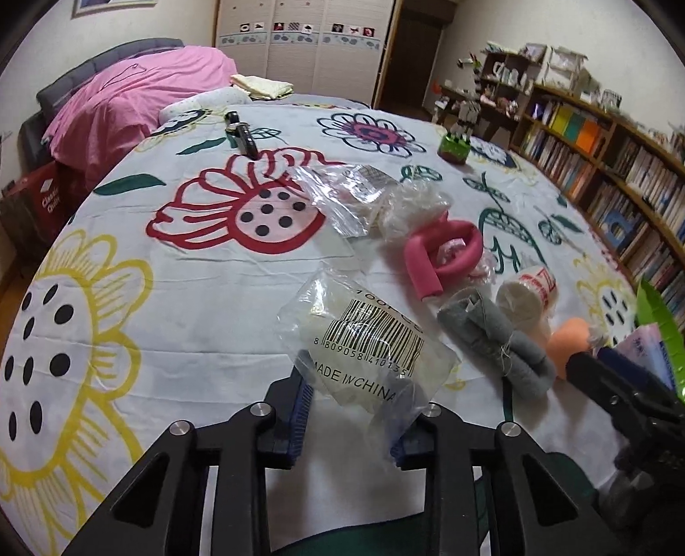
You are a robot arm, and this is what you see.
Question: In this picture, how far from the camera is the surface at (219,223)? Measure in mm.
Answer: Approximately 181 mm.

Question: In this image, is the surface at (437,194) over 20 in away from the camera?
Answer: No.

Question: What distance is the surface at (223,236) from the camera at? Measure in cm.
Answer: Approximately 17.4 cm.

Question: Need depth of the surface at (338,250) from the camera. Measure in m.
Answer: Approximately 0.181 m.

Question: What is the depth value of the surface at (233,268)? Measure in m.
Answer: Approximately 0.157 m.

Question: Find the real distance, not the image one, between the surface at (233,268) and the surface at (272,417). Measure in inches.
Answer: Approximately 4.2 in.

